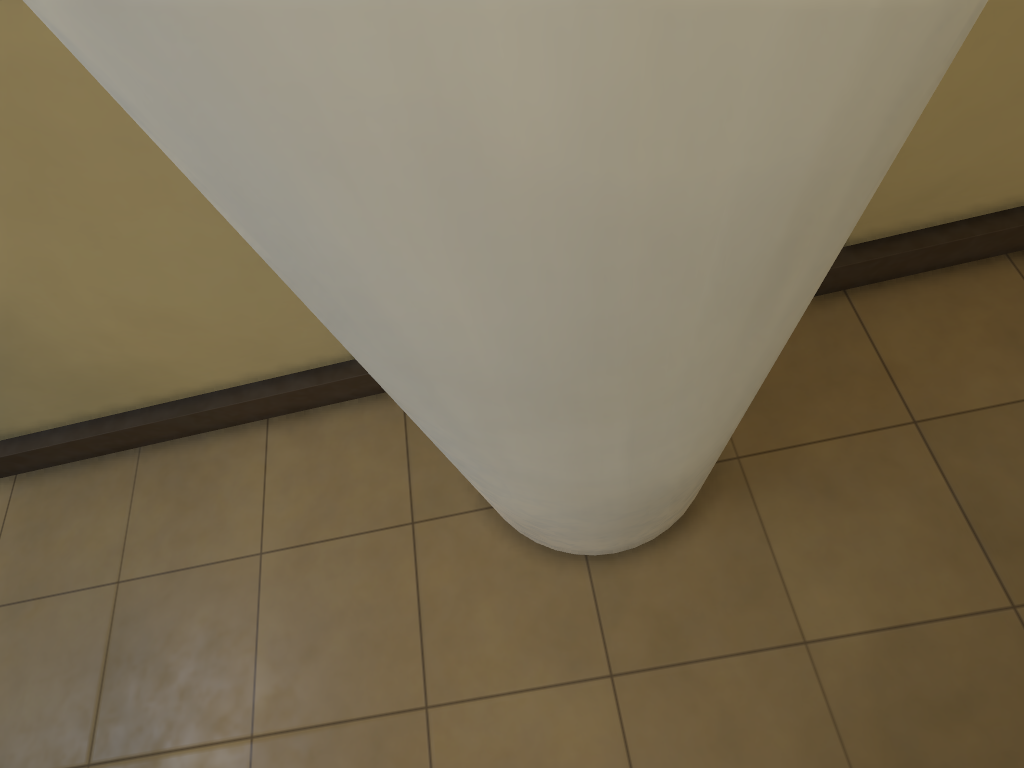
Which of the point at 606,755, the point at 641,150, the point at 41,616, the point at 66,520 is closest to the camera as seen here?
the point at 641,150

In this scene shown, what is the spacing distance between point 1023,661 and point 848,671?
0.233 metres

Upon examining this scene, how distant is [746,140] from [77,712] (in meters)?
1.329

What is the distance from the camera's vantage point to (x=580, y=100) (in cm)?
14.1

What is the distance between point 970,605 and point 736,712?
384 mm

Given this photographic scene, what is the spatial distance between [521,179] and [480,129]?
0.021 m

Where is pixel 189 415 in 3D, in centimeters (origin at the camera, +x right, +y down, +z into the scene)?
(-64.8, 6.3, 107.9)

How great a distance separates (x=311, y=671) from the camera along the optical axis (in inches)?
36.10

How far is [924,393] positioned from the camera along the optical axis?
939 millimetres

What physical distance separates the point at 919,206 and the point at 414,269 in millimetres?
1047

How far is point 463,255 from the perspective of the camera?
0.199 metres

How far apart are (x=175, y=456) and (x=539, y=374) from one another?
114.0 cm

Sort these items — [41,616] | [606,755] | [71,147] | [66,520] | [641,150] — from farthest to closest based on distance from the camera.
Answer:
[66,520], [41,616], [606,755], [71,147], [641,150]

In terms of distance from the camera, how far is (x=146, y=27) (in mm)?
141

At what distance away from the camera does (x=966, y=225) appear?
0.962 metres

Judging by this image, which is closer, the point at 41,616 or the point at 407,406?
the point at 407,406

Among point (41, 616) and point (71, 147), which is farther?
point (41, 616)

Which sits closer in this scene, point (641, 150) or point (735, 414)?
point (641, 150)

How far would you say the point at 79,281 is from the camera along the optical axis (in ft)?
2.510

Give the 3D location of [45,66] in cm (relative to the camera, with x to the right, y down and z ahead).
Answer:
(-44.5, -30.3, 51.3)

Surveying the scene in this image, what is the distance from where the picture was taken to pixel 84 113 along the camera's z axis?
55.8 cm

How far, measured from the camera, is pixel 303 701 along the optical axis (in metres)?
0.899

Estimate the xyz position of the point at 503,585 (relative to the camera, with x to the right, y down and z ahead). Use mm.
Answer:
(-15, 346, 923)
